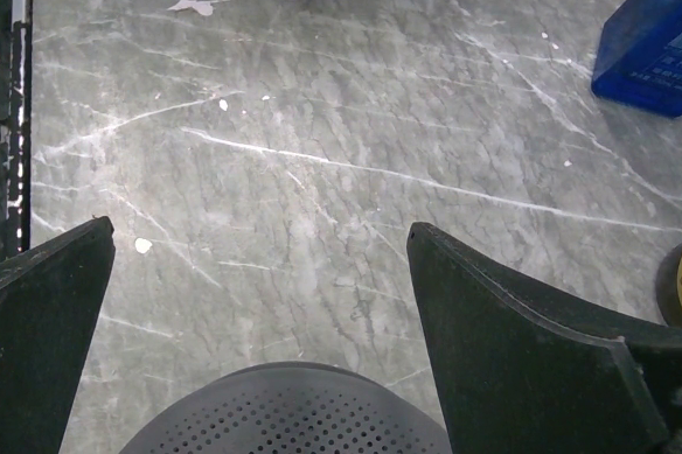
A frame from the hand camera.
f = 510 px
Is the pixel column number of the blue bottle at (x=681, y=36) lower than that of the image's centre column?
No

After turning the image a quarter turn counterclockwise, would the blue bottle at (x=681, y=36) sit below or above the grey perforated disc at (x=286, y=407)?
Above

